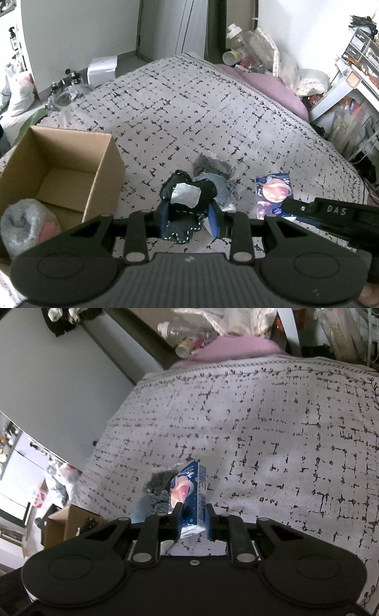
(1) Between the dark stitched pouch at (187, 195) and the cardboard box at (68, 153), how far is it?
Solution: 7.7 in
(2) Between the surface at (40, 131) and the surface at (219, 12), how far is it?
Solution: 25.7 in
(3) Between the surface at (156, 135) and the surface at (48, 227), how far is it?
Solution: 9.3 in
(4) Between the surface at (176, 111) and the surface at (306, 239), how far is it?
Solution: 13.6 in
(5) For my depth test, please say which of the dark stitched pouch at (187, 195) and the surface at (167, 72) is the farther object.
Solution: the surface at (167, 72)
